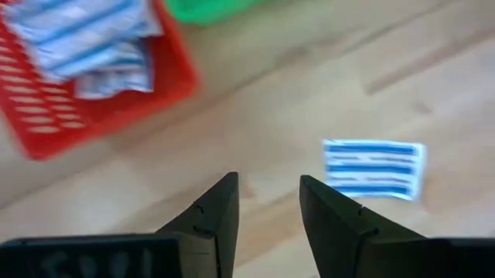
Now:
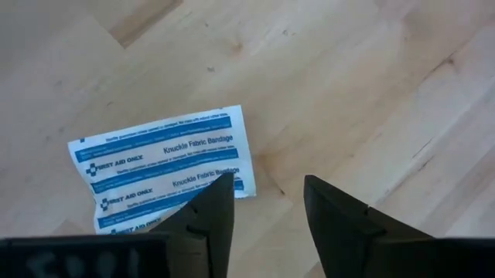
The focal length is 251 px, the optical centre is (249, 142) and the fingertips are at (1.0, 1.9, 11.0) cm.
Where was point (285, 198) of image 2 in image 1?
[423, 210]
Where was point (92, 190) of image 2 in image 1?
[326, 169]
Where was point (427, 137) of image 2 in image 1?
out of view
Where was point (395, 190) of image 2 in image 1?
out of view
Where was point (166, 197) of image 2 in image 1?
[363, 185]
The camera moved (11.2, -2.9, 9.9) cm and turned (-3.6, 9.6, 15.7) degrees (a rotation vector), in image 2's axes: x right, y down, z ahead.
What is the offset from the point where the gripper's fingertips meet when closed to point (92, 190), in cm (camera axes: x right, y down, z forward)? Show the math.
Match in image 1: (326, 169)
Lens distortion: small
Without the rotation = (326, 169) rotated by (3.6, -9.6, -15.7) degrees = (284, 137)
Shift in x = 284 − 92 = 192 px
Pixels from centre = 284 − 249 = 35 px
Depth = (focal length × move right − pixels from centre × move ahead) ÷ shift = (251 × 11.2 − 35 × 9.9) ÷ 192 = (2811.2 − 346.5) ÷ 192 = 2464.7 ÷ 192 = 12.8 cm
Right of the camera = (x − centre x) × depth ÷ focal length = (92 − 249) × 12.8 ÷ 251 = -8.0 cm
Down from the camera = (y − centre y) × depth ÷ focal length = (190 − 142) × 12.8 ÷ 251 = 2.4 cm
From the fingertips = (right, down, depth) − fingertips = (-8.0, 2.4, 12.8) − (1.0, 1.9, 11.0) = (-9.0, 0.5, 1.8) cm
Would the fingertips close on that exact spot? no
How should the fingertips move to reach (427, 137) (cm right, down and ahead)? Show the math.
Match in image 1: out of view, so can't triangulate
Depth by eye ≈ 18.1 cm
Right of the camera ≈ 13.0 cm
Down from the camera ≈ -0.3 cm
From the fingertips = (right, down, depth) − fingertips = (13.0, -0.3, 18.1) − (1.0, 1.9, 11.0) = (12.0, -2.2, 7.1) cm
Would the fingertips close on that exact spot? no
